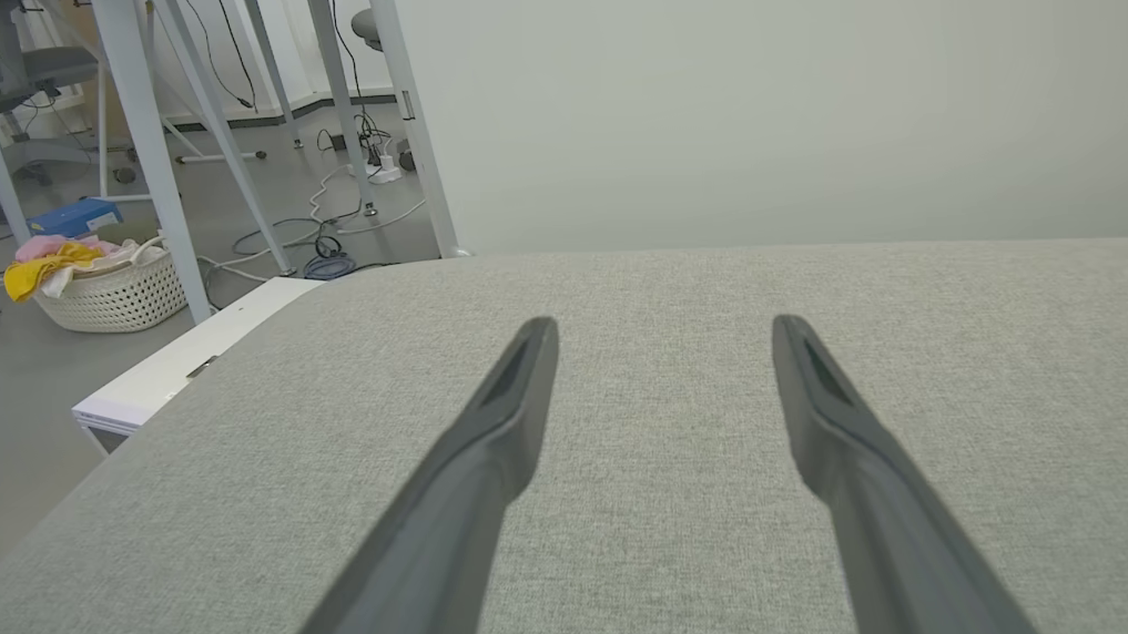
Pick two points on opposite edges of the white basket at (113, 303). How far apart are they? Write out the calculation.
Actual size ≈ 13.1 cm
Edges: (99, 271), (127, 332)
Size in pixels = √((127 − 99)² + (332 − 271)²) = 67 px
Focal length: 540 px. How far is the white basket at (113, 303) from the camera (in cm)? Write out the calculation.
Distance from the camera = focal length × actual size / size in pixels = 540 × 13.1 / 67 = 105.6 cm
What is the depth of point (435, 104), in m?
0.648
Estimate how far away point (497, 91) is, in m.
0.631
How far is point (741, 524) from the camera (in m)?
0.223
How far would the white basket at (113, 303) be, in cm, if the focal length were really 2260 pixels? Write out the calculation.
Distance from the camera = focal length × actual size / size in pixels = 2260 × 13.1 / 67 = 441.9 cm
